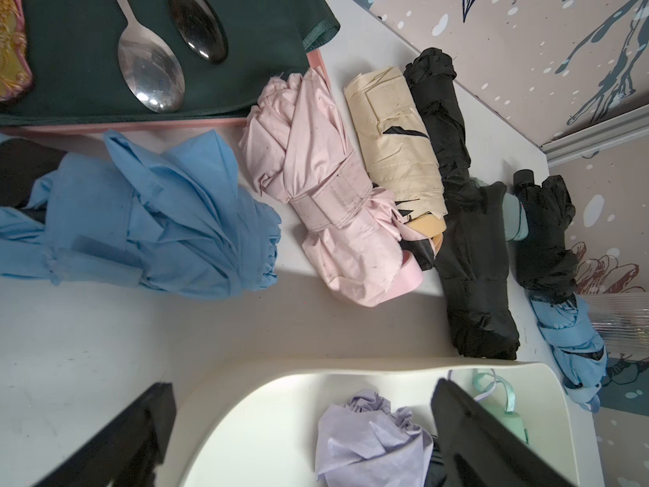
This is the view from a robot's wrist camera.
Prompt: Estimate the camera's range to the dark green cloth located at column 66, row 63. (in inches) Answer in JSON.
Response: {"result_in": 5.8}

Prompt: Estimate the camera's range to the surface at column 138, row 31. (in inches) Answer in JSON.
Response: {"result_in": 6.7}

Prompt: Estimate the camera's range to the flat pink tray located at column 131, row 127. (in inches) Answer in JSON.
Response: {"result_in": 6.3}

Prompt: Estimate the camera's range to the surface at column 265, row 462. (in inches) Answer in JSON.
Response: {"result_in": 7.2}

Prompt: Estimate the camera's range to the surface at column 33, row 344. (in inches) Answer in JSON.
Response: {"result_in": 5.1}

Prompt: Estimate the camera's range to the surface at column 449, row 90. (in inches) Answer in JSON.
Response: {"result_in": 12.9}

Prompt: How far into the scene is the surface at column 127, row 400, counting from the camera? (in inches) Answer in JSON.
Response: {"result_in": 5.8}

